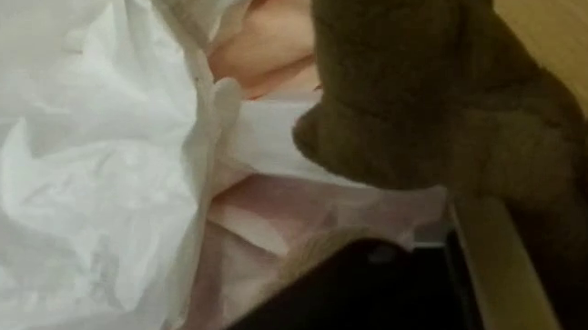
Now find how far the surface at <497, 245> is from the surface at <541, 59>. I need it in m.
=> Straight line: 0.181 m.
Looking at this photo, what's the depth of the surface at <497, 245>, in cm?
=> Approximately 11.0 cm.
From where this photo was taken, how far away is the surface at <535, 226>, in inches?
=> Its depth is about 4.7 in.
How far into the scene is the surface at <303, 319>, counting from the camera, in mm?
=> Roughly 100 mm from the viewpoint.
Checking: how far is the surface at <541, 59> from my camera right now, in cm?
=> The camera is 26.7 cm from the surface at <541, 59>.
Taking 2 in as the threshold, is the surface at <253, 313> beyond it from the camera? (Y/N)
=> Y.
